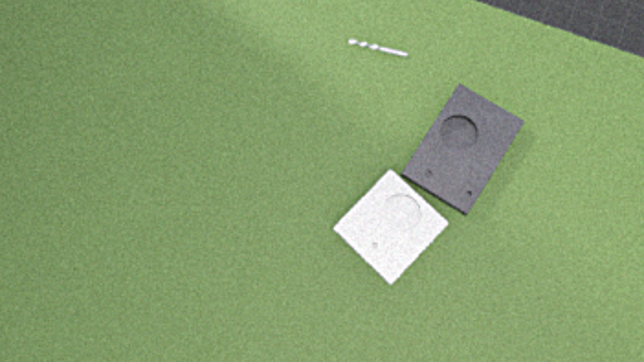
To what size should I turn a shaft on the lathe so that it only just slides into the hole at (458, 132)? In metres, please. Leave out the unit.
0.035
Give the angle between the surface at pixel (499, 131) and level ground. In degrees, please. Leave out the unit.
0
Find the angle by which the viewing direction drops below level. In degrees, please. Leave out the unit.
78
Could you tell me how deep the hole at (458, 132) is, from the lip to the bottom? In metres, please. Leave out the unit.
0.010
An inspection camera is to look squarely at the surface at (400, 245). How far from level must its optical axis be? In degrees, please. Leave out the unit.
90
